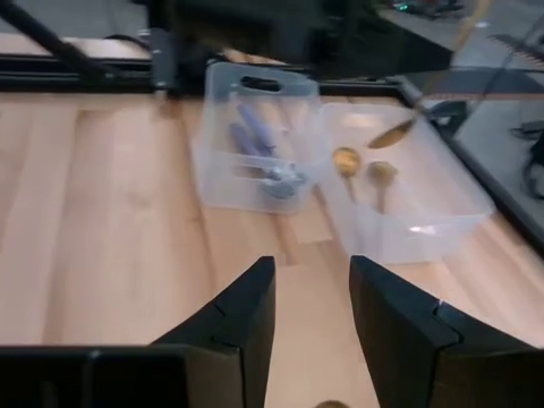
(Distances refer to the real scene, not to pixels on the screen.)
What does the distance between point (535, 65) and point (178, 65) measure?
4.242 metres

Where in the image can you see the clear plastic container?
(405, 204)

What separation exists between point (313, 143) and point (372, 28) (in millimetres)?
232

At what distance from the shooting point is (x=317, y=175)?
408 millimetres

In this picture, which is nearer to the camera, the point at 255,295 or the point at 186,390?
the point at 186,390

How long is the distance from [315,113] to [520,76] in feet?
12.234

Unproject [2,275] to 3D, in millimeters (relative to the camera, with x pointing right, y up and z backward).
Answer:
(-231, -62, -319)

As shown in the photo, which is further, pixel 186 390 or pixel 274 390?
pixel 274 390

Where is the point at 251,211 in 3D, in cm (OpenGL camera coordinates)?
(-2.4, -0.8, -42.0)

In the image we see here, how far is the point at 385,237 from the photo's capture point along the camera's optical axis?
355 mm

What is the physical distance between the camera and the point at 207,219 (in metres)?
0.401

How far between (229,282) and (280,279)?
0.050m

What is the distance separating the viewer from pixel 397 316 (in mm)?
73

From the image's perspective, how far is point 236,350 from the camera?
0.055m

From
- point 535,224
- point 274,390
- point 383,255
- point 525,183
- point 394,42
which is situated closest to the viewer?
point 394,42

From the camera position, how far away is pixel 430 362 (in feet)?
0.201

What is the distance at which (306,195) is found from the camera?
42.1cm

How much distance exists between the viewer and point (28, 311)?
30.1 cm
